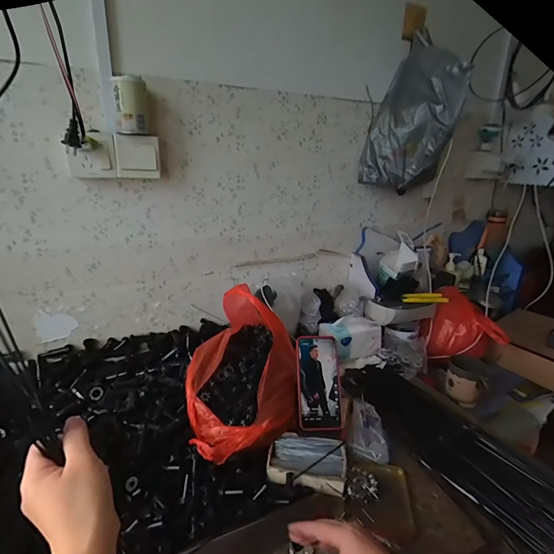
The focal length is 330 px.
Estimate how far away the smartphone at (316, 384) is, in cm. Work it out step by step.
Edges: (317, 336), (321, 431)
Actual span across the line of sight ≈ 17.7 cm
Span in pixels = √((321 - 317)² + (431 - 336)²) = 95 px
Distance from the camera = focal length · actual span / span in pixels = 330 · 17.7 / 95 = 61.5 cm
